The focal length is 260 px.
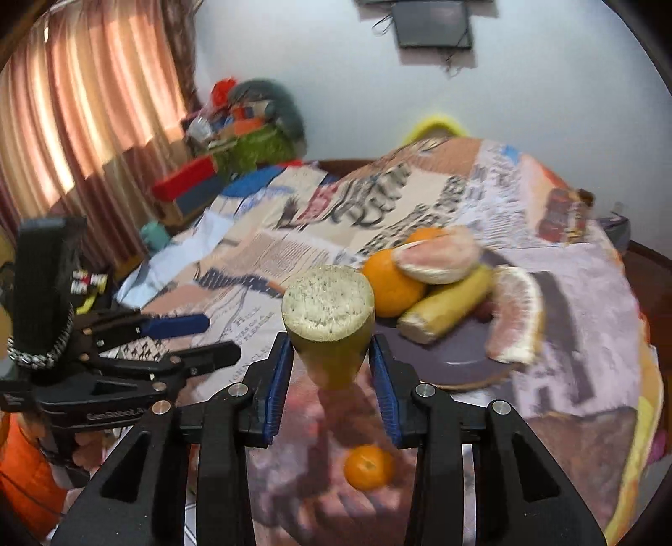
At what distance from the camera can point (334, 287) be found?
0.11m

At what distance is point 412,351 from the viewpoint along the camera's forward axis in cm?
21.9

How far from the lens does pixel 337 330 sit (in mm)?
96

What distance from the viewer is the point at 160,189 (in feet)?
2.90

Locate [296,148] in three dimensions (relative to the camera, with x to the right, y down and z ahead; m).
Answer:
(-0.227, -0.925, 1.683)

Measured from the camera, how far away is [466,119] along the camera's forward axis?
1.06 metres

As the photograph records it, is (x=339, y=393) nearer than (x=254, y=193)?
Yes

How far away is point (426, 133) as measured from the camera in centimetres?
120.9

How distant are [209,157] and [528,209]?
1.17m

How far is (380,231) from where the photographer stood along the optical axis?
361 millimetres

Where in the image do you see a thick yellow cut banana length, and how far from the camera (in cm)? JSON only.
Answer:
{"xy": [329, 324], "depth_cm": 9.7}

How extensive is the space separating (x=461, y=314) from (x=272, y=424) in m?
0.20

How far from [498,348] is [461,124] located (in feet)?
4.59

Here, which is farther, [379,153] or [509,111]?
[379,153]

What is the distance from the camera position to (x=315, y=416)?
0.19m

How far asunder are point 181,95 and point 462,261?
7.061 feet

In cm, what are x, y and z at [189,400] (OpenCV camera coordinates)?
(-13.5, 11.8, 20.6)

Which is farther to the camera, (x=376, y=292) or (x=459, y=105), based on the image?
(x=459, y=105)
